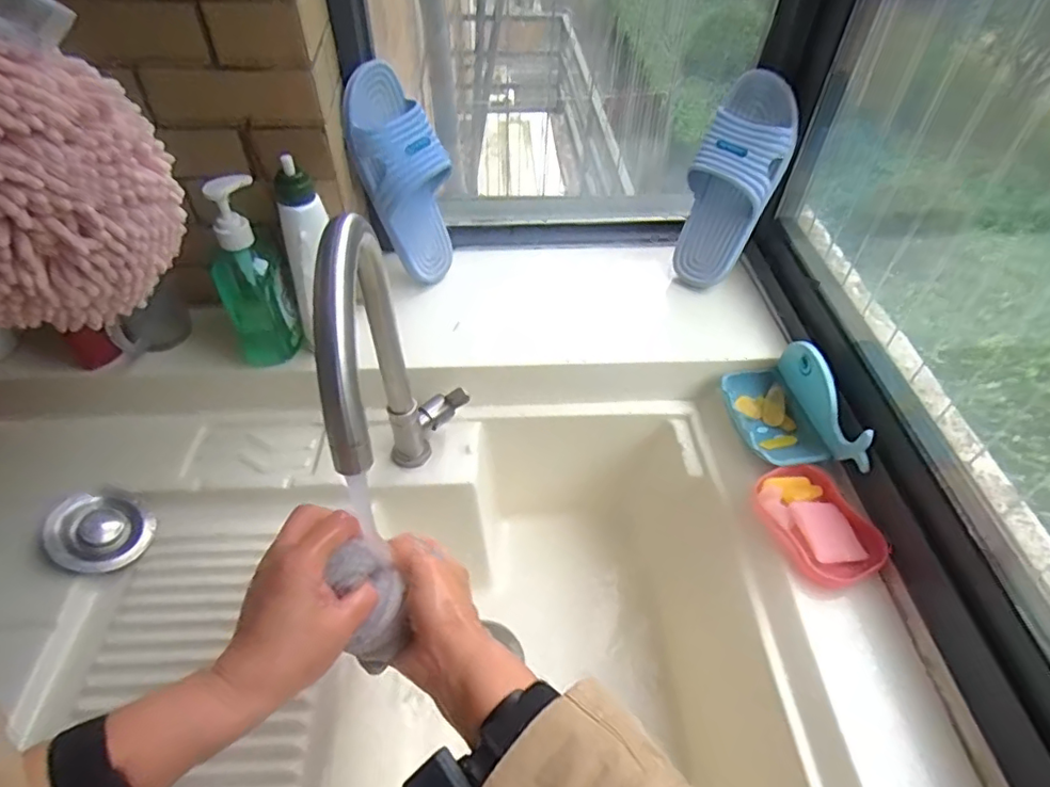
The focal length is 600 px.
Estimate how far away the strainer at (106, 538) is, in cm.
55.2
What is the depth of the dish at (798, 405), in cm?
60.6
